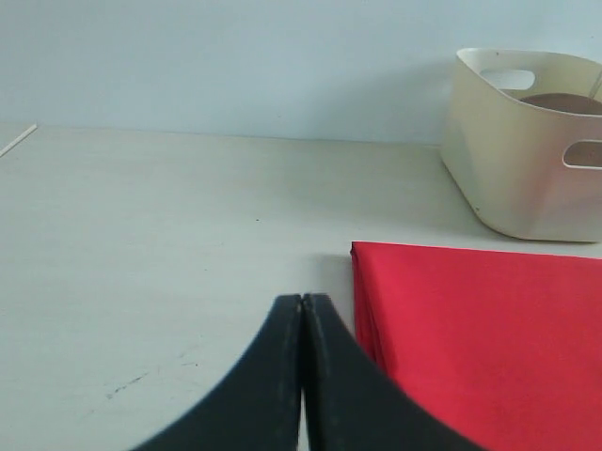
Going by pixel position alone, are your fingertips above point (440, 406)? yes
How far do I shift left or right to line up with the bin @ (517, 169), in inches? right by 8
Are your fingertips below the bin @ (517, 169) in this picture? yes
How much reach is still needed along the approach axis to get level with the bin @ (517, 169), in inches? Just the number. 13
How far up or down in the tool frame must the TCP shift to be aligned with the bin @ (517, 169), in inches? down by 2
